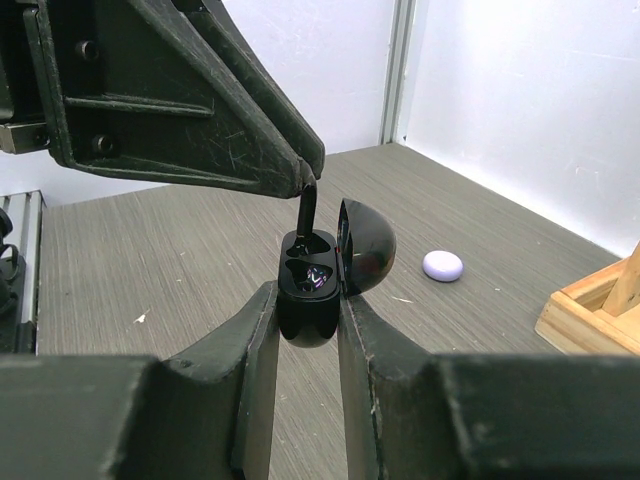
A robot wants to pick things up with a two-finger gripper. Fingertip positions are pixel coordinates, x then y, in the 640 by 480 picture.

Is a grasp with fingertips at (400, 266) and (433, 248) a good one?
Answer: No

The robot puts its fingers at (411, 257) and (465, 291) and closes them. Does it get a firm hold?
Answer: Yes

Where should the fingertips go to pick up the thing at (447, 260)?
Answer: [[413, 263], [469, 278]]

